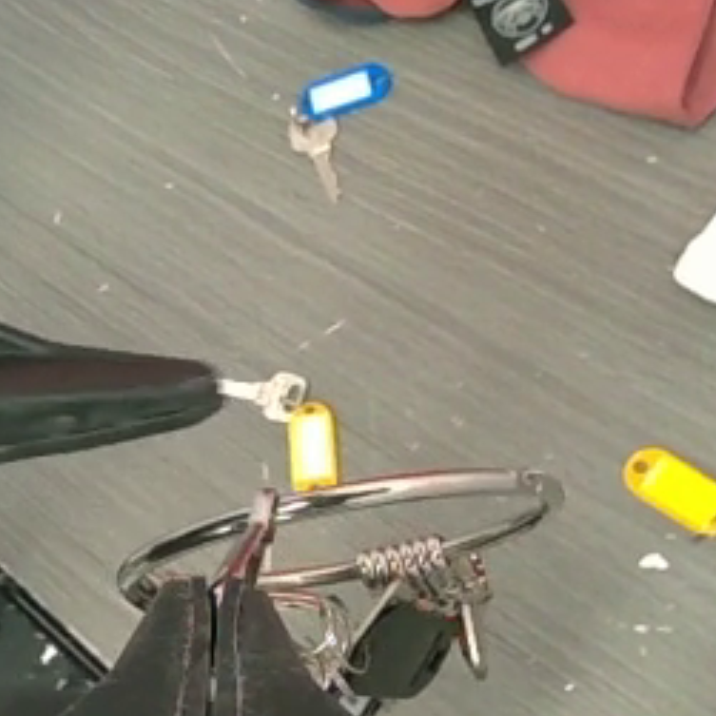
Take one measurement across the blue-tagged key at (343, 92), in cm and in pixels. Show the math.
Real span ≈ 5.0 cm
Opposite edges: (296, 108), (391, 77)
Span in pixels = √((391 - 296)² + (108 - 77)²) = 100 px
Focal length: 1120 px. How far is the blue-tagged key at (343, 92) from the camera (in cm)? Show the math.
Depth = focal length · real span / span in pixels = 1120 · 5.0 / 100 = 56.0 cm
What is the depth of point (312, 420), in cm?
53.6
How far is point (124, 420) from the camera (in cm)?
14.8
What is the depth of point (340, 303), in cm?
55.0
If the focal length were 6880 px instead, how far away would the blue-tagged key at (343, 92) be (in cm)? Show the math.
Depth = focal length · real span / span in pixels = 6880 · 5.0 / 100 = 344.0 cm
